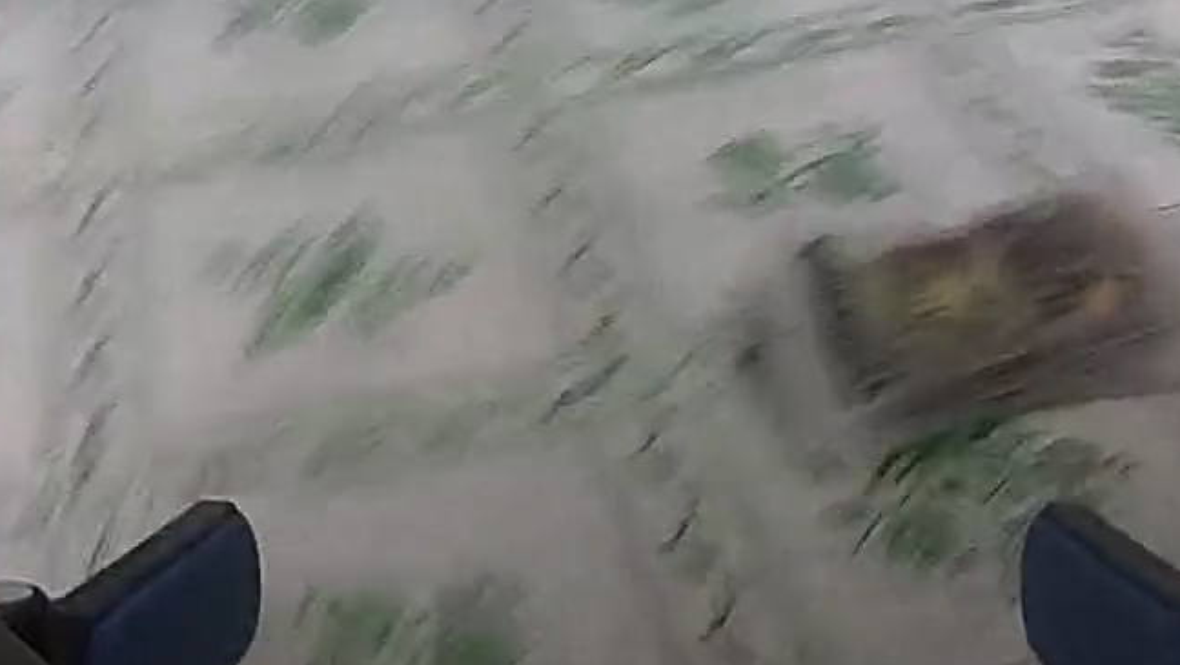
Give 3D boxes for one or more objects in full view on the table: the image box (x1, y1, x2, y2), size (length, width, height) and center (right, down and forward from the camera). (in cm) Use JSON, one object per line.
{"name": "clear plastic packet", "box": [747, 191, 1173, 465], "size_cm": [7.5, 4.5, 1.9], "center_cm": [6.8, 0.2, 24.1]}

